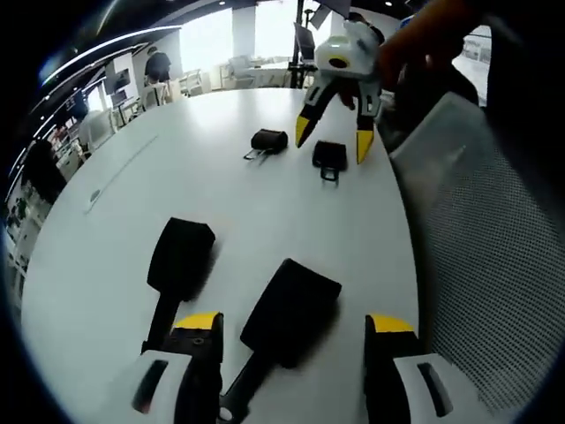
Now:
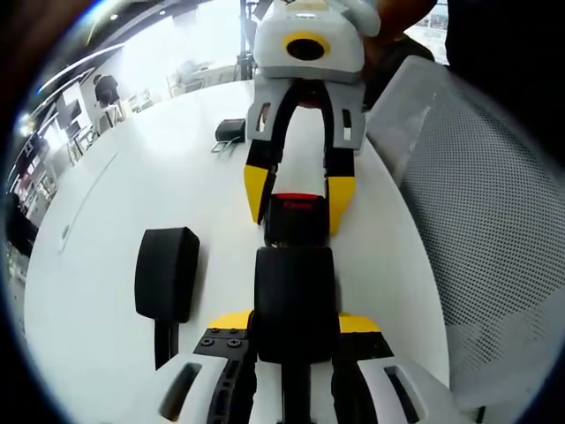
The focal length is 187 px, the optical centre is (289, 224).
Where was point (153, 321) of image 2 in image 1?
[158, 293]
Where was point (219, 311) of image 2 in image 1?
[217, 300]
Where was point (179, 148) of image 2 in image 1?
[217, 146]
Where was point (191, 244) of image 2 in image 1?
[207, 239]
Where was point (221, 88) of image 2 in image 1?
[267, 93]
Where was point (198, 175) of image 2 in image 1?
[228, 176]
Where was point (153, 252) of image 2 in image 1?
[172, 238]
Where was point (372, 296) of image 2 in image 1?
[353, 323]
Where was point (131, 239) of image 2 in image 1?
[157, 220]
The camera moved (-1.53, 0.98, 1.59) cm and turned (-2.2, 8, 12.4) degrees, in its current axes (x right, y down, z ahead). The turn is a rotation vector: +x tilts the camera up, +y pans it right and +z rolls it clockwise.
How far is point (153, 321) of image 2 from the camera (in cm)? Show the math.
Match in image 1: (158, 293)
Lens distortion: too large to triangulate
Depth ≈ 11.2 cm
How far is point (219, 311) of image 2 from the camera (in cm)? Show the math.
Match in image 1: (217, 300)
Lens distortion: too large to triangulate
Depth ≈ 12.3 cm
